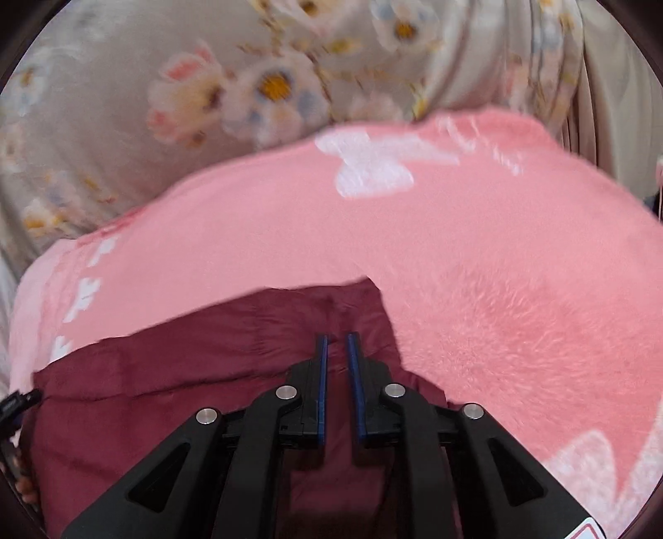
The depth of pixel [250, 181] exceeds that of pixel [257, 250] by 12 cm.
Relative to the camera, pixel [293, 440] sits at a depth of 6 cm.
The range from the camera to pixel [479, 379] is 13 cm.
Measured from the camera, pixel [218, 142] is 45 cm away.
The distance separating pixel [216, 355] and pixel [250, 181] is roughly 34 cm.
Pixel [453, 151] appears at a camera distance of 39 cm.
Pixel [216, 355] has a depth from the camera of 14 cm.
